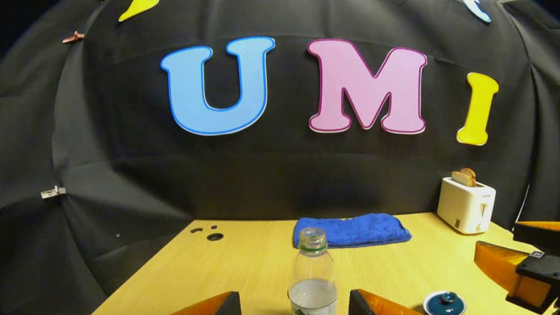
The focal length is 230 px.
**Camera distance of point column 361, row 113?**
Approx. 0.587 metres.

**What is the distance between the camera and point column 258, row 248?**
Approx. 0.552 metres.

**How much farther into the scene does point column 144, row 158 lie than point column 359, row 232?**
Approx. 0.085 metres.

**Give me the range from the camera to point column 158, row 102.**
Approx. 0.601 metres.

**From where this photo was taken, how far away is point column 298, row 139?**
Approx. 0.623 metres.

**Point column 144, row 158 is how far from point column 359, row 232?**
Approx. 0.711 metres.

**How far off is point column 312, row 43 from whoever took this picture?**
Approx. 0.552 metres.

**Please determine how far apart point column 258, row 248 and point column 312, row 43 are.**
Approx. 0.654 metres.

